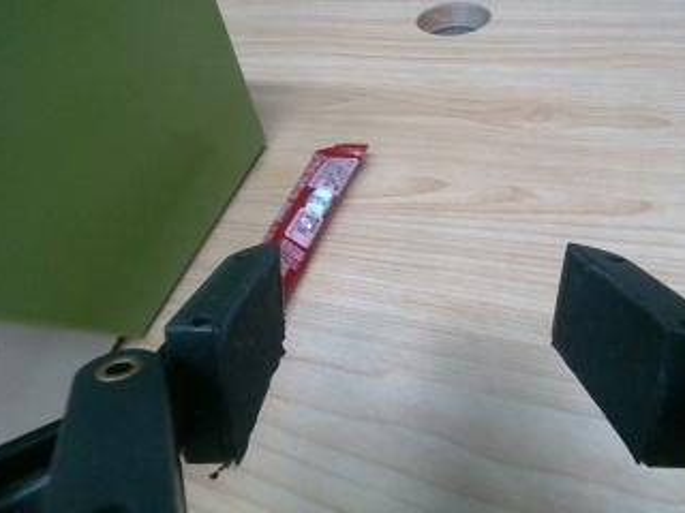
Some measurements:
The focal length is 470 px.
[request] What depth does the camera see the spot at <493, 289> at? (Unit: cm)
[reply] About 16.8cm
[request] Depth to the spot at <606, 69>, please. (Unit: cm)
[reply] About 24.1cm
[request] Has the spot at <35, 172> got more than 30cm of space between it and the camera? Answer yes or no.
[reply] No
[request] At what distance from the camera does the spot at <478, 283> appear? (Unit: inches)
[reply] About 6.7in
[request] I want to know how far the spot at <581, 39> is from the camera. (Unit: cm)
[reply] About 26.4cm
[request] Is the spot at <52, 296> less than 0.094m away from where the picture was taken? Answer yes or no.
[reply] No
